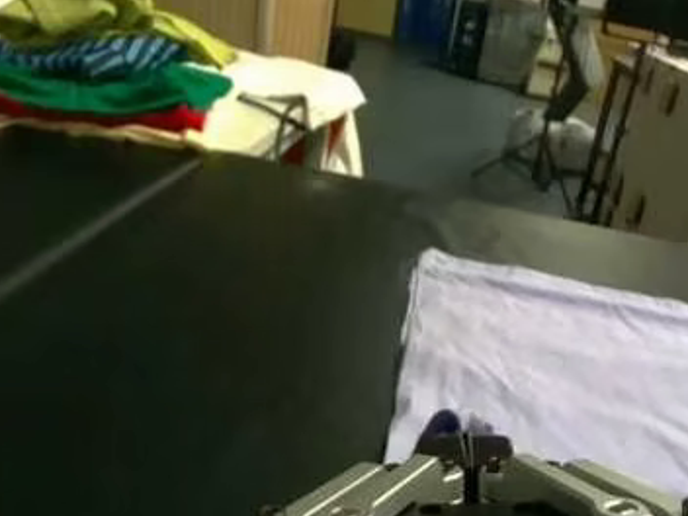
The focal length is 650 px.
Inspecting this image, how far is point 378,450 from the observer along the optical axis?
0.32 metres

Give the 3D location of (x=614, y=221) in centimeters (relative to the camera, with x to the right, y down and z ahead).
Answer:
(83.4, -11.3, 188.9)

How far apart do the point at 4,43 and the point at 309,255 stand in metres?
0.55

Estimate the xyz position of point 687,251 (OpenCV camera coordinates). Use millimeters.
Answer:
(350, -8, 612)

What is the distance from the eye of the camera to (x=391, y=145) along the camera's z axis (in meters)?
3.71

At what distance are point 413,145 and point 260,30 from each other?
1770 mm

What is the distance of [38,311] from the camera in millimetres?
406

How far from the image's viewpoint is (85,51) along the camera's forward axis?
721 mm

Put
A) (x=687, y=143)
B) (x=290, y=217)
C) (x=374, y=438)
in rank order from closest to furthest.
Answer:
1. (x=374, y=438)
2. (x=290, y=217)
3. (x=687, y=143)

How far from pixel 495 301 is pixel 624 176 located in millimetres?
1566

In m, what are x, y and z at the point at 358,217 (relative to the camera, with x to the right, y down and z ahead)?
(0.015, -0.036, 0.593)

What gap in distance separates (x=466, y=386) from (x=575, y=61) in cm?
363.2

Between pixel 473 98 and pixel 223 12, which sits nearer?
pixel 223 12

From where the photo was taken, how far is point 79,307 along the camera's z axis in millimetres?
415

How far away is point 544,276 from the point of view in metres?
0.52

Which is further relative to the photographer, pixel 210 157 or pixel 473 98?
pixel 473 98

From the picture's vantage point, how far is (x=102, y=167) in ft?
2.06

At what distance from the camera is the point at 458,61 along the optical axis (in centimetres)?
646.9

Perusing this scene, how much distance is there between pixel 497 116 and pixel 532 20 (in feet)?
5.17

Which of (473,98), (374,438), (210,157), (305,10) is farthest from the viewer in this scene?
(473,98)

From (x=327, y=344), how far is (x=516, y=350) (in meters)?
0.12

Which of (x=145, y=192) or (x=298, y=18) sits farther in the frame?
(x=298, y=18)

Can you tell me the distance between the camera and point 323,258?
512 millimetres
